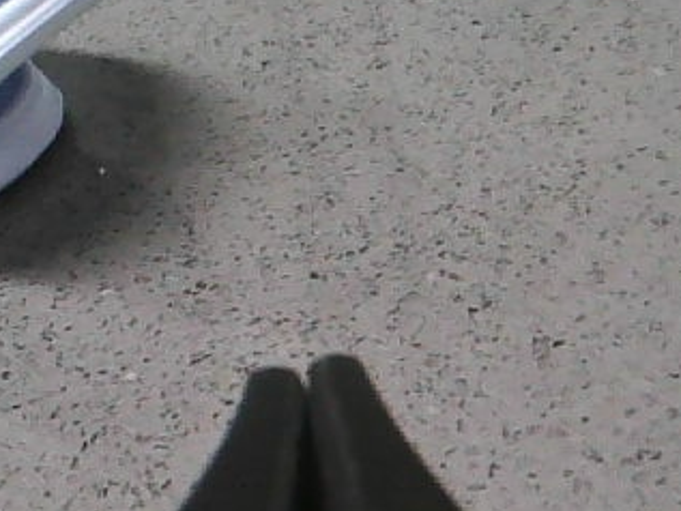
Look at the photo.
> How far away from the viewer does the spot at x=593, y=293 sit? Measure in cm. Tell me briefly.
Roughly 26.8 centimetres from the viewpoint.
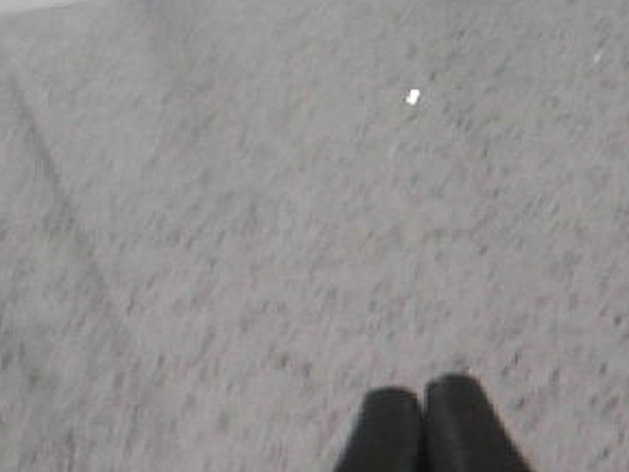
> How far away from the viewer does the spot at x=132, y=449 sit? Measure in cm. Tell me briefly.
Roughly 28.4 centimetres from the viewpoint.
